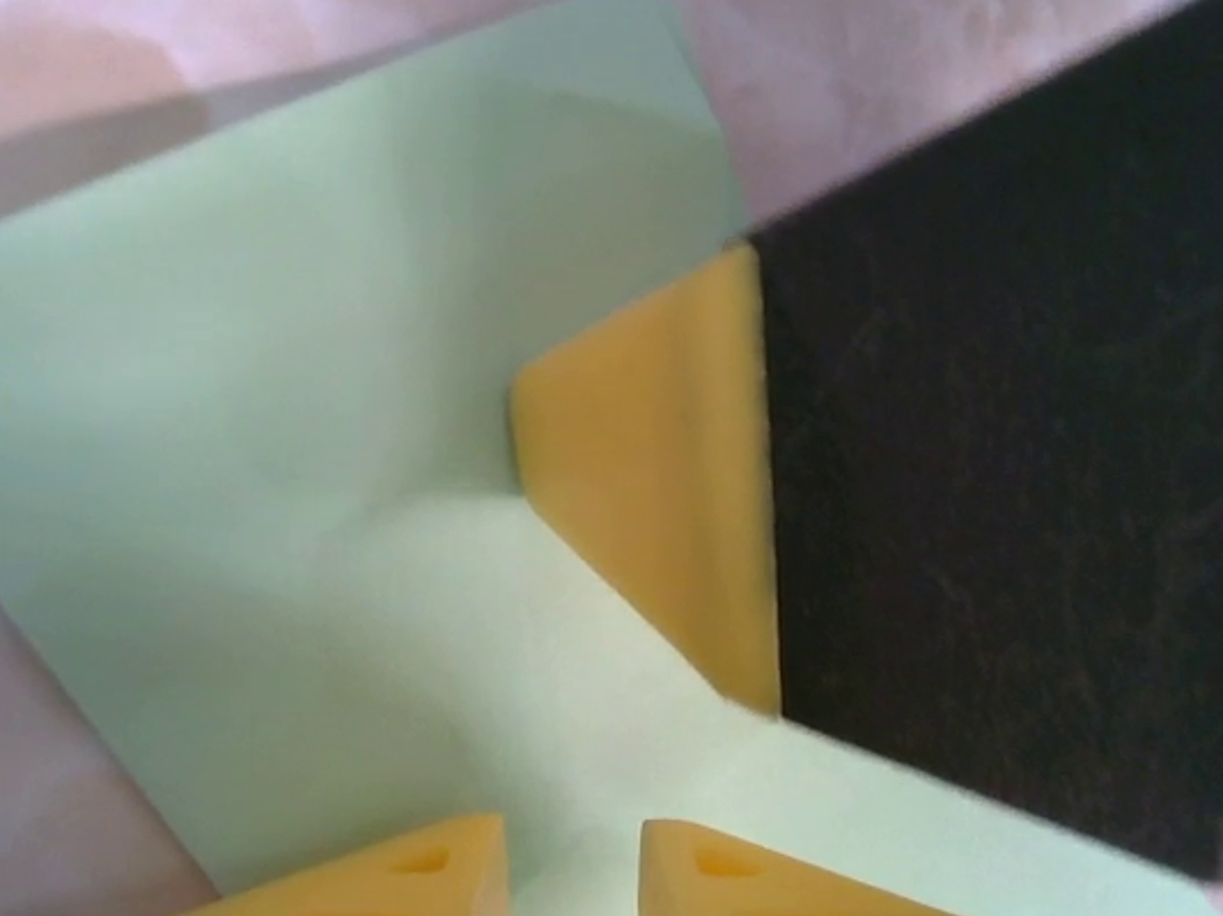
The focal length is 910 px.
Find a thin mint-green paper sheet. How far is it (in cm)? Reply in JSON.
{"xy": [175, 398], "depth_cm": 7.6}
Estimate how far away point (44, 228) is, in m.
0.07
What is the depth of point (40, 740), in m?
0.07
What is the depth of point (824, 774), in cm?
13.3
